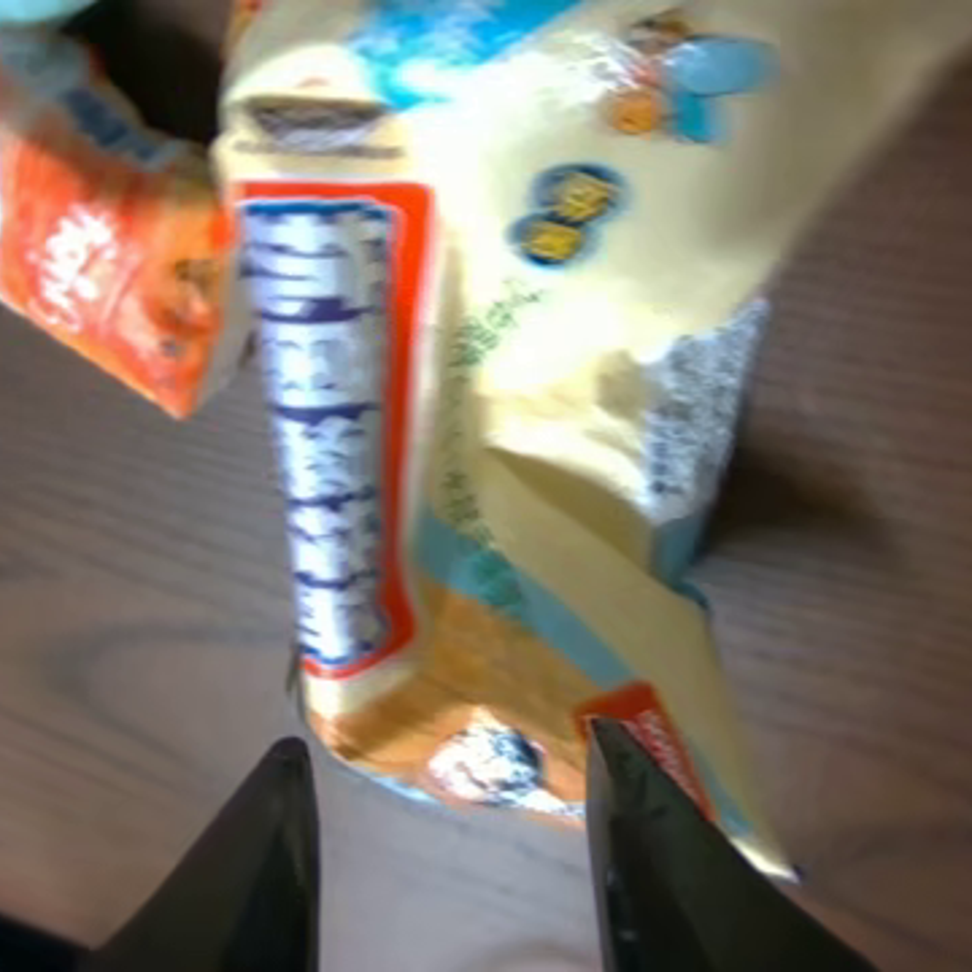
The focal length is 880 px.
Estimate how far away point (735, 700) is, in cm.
22.2
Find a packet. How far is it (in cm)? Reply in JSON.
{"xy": [71, 217], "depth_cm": 16.8}
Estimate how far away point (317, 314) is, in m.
0.123
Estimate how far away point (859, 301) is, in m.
0.173
